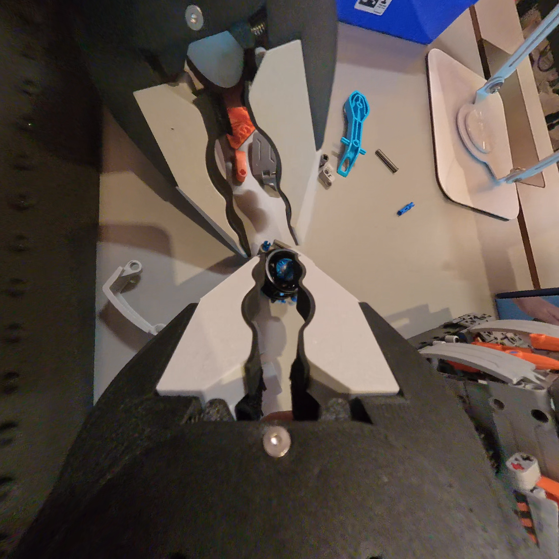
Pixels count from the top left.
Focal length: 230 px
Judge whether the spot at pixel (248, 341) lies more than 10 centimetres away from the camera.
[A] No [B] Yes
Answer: A
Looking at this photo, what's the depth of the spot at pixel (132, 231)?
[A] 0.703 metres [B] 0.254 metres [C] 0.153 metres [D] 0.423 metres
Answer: C
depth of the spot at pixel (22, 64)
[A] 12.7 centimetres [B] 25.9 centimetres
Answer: A
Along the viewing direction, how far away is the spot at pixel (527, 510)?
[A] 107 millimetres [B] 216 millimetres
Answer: A
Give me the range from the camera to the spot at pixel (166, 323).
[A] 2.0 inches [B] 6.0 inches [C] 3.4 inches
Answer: B
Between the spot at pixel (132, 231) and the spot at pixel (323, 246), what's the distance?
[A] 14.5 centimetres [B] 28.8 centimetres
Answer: A
